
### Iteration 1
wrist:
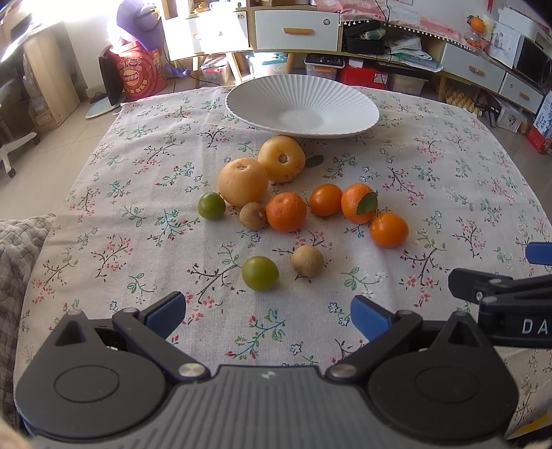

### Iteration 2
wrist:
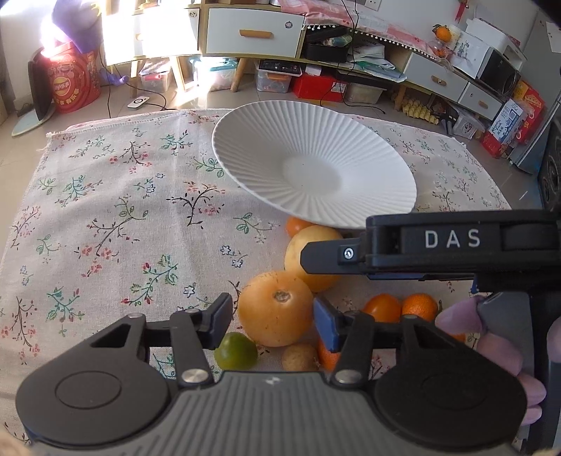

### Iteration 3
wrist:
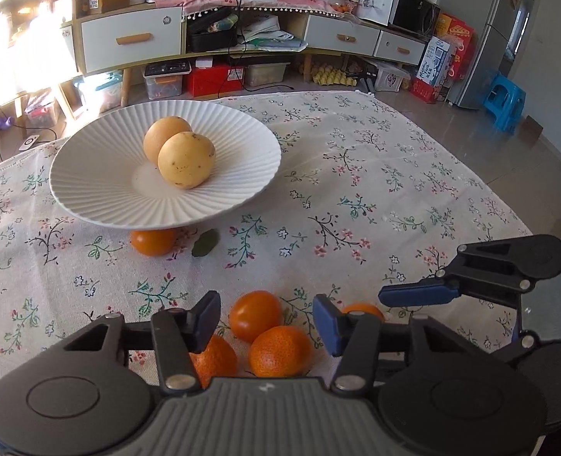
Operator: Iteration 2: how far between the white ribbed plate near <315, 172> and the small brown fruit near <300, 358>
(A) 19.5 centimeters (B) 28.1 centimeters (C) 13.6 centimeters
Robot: A
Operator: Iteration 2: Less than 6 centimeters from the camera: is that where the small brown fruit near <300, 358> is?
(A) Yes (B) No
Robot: B
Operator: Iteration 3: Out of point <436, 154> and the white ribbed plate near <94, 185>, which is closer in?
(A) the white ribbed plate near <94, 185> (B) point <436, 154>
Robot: A
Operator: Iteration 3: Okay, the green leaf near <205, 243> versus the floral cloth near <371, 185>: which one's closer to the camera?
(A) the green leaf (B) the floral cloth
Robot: A
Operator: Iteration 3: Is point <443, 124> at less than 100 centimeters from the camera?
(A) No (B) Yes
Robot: A
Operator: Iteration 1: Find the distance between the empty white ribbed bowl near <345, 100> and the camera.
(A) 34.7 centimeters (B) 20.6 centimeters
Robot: A
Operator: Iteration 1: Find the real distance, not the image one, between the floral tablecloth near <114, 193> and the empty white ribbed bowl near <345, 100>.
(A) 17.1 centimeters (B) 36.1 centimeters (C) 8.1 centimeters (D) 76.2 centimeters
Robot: B
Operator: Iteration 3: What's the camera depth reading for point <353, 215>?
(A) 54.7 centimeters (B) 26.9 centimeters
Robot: B
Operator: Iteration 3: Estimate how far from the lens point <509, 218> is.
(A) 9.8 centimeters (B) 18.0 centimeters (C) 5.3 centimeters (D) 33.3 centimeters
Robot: D
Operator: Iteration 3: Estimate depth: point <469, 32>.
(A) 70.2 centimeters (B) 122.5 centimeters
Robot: B
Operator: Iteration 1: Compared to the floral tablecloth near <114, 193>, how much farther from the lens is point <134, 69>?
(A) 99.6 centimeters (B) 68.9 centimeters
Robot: B
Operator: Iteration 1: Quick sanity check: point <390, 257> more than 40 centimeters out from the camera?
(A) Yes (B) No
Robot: B
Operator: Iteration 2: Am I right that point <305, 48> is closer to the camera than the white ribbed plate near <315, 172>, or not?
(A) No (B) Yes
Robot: A
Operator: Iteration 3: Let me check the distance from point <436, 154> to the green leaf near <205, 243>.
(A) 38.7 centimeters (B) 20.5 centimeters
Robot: A
